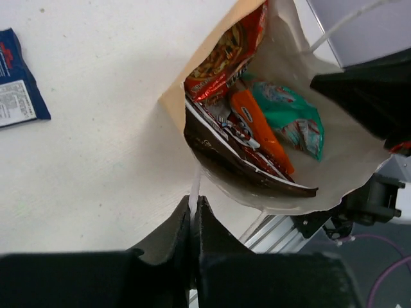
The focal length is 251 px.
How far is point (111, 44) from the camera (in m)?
0.414
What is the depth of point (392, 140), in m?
0.211
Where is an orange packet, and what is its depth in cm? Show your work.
Pixel: (257, 128)
Edges: (253, 138), (271, 128)
Span in pixels = √((271 − 253)² + (138 − 128)²) = 21 px
True span ≈ 2.3 cm
Distance = focal length × true span ÷ span in pixels = 251 × 2.3 ÷ 21 = 27.5 cm
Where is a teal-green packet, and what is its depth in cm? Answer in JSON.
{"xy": [289, 118], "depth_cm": 28.6}
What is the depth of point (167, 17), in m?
0.456
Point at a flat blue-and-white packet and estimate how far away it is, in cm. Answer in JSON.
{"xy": [16, 86], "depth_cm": 34.7}
